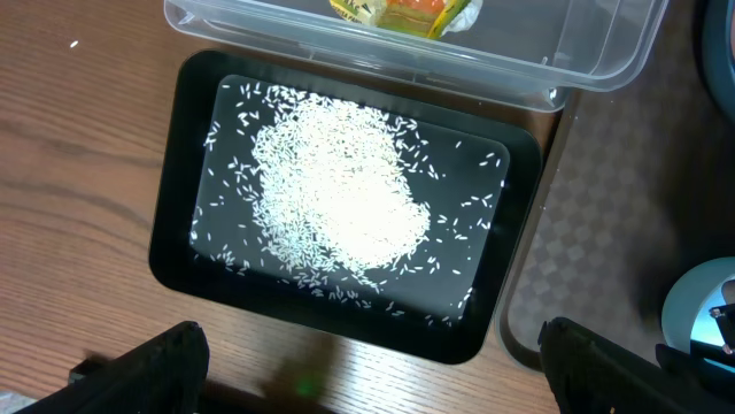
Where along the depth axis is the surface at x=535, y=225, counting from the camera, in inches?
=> Close to 12.1 inches.
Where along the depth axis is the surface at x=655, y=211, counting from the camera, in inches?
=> Close to 11.8 inches.
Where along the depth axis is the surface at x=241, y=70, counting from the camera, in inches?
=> Close to 11.9 inches.
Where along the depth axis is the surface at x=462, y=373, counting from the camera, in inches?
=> Close to 13.0 inches.
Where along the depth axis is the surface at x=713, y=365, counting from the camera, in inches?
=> Close to 9.4 inches.
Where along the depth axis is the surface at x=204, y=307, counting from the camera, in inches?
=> Close to 13.3 inches.
